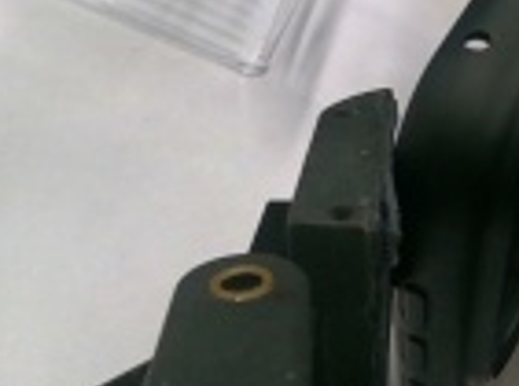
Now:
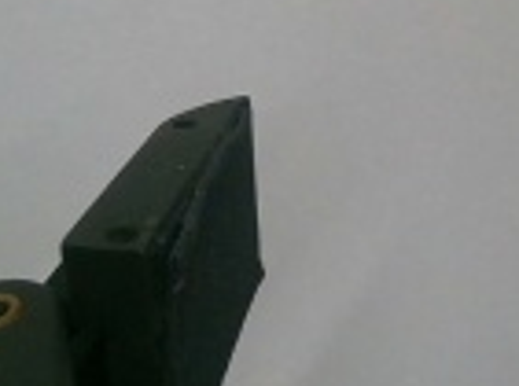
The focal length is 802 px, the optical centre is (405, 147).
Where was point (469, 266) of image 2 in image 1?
out of view
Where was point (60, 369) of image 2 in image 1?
on the gripper
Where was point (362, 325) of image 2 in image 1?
out of view
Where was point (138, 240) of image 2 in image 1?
on the gripper
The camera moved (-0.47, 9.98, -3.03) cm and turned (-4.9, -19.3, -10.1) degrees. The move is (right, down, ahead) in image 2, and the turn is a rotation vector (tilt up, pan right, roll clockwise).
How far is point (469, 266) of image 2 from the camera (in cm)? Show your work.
Same point in image 1: out of view, so can't triangulate
Depth ≈ 20.5 cm
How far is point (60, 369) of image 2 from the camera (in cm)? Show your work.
Same point in image 1: it moves with the camera, so can't triangulate
Depth ≈ 6.2 cm
